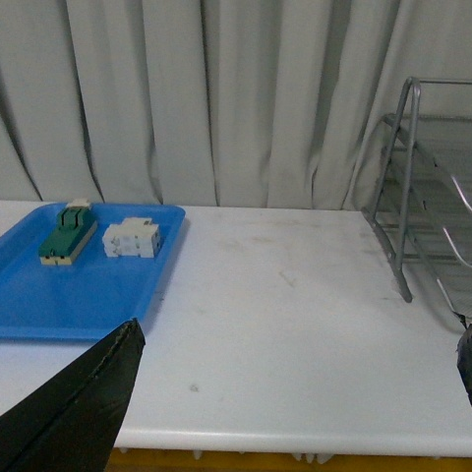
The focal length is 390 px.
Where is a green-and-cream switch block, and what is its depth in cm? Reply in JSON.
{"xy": [67, 233], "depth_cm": 61.1}
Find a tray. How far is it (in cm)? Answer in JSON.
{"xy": [5, 296], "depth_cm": 52.1}
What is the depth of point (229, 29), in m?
0.579
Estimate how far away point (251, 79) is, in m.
0.628
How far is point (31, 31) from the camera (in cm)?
59.4
